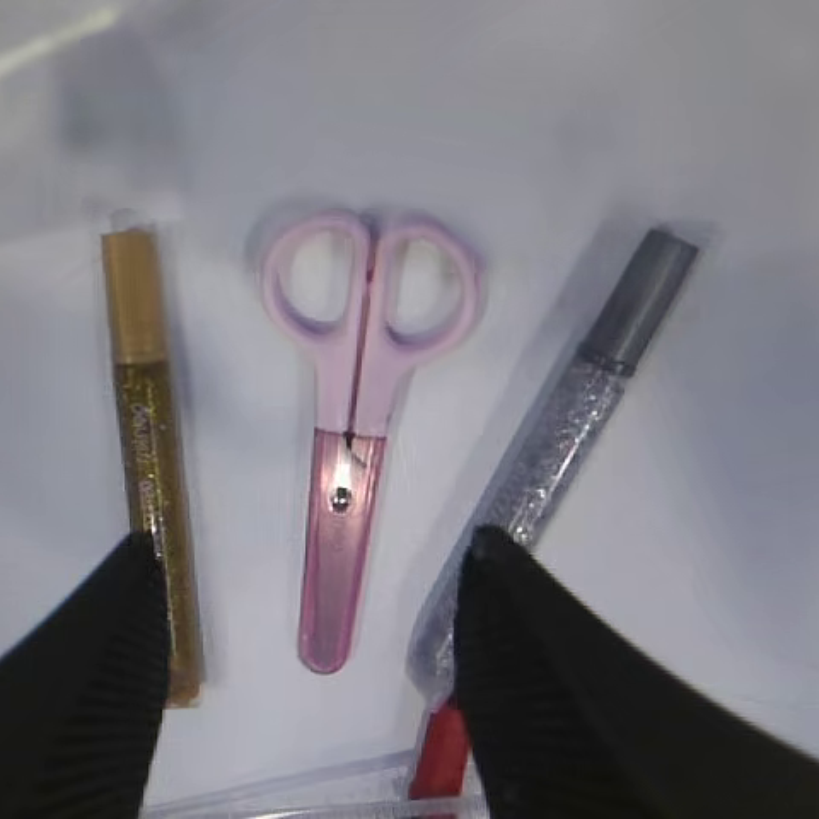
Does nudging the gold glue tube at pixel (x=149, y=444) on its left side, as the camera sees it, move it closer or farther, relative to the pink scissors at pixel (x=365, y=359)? Closer.
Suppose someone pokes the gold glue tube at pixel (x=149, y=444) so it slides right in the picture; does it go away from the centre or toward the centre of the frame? Toward the centre.
